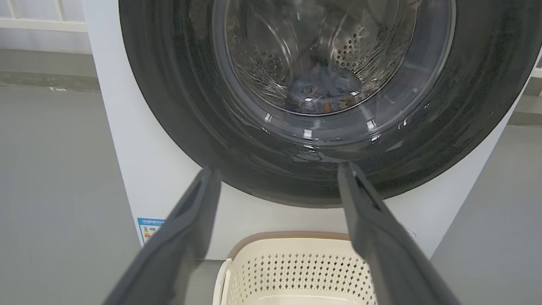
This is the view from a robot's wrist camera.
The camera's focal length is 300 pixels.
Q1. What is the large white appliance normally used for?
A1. It is used for washing laundry.

Q2. i need the depth for the spot at pixel 295,158
(Unit: centimetres)
A2. 41.4

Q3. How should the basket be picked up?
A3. Grip it firmly by its rim and lift it steadily, keeping it level.

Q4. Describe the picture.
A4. A two-fingered gripper points at a white front-loading washing machine with a dark round door, with a cream perforated basket on the floor in front of it.

